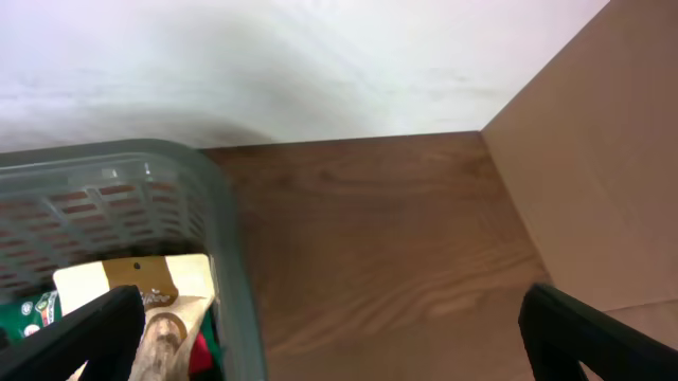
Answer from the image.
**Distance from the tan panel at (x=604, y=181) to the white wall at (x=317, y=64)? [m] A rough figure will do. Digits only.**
0.47

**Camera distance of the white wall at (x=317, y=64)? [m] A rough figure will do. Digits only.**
0.49

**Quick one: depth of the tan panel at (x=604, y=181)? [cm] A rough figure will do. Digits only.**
52

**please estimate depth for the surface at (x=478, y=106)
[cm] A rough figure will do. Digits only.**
69

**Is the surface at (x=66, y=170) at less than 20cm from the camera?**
No.

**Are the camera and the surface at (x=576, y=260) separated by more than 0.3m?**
Yes.

